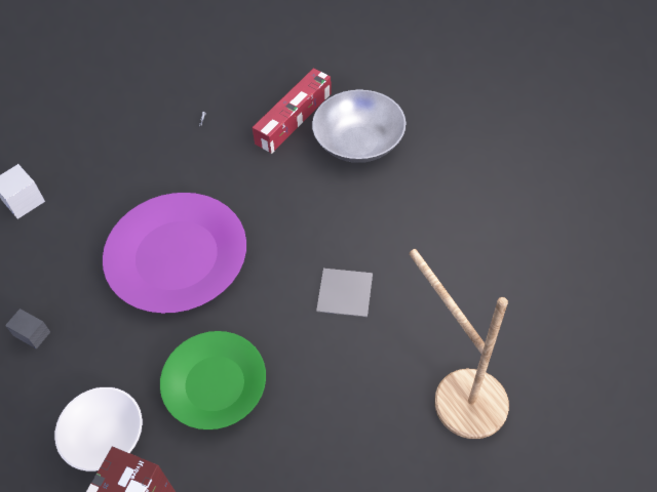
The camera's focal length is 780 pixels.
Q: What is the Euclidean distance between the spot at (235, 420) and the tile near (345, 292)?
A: 0.28 meters
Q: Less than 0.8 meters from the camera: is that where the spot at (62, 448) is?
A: nope
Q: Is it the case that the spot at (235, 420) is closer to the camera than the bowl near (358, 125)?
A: yep
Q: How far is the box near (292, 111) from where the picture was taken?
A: 1.43 meters
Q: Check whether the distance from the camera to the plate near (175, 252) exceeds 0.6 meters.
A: yep
